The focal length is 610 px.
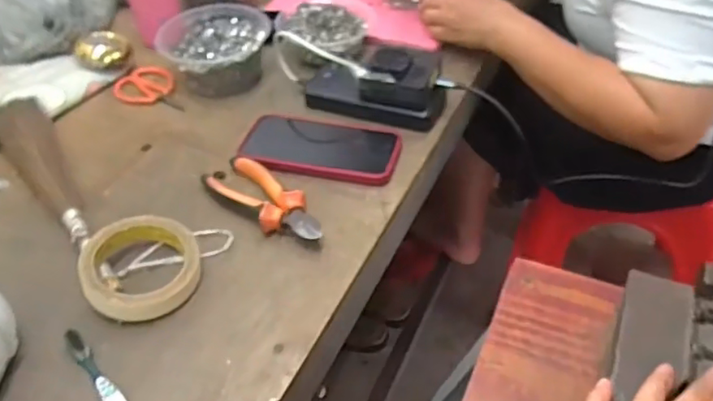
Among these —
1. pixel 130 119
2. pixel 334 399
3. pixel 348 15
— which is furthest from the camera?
pixel 334 399

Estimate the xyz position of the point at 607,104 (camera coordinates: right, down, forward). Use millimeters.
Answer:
(283, -108, 684)

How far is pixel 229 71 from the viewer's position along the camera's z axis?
708 millimetres

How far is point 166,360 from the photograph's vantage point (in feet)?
1.557

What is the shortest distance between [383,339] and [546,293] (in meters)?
0.741

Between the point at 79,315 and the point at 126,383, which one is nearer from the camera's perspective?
the point at 126,383

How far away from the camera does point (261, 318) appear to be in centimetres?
50.7

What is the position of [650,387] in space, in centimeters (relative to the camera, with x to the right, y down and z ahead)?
(18.2, 11.6, 37.6)

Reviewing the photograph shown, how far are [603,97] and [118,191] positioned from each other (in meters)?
0.538

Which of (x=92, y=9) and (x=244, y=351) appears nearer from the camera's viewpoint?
(x=244, y=351)

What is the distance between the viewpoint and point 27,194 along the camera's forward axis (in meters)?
0.629

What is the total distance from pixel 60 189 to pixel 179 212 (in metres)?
0.125

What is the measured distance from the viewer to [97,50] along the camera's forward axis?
2.492 ft

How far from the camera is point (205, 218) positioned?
1.942ft

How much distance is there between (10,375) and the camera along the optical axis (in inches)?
18.50

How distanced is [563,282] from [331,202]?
0.754 ft

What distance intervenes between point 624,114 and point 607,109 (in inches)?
0.80

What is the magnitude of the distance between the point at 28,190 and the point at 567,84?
0.604 metres

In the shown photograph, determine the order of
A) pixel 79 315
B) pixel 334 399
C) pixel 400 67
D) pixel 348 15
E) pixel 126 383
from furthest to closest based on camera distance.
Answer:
pixel 334 399, pixel 348 15, pixel 400 67, pixel 79 315, pixel 126 383

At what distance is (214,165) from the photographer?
650 mm

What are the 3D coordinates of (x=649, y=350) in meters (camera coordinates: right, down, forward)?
(0.204, 0.104, 0.423)

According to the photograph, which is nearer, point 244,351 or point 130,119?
point 244,351

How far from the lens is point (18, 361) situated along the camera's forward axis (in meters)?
0.485
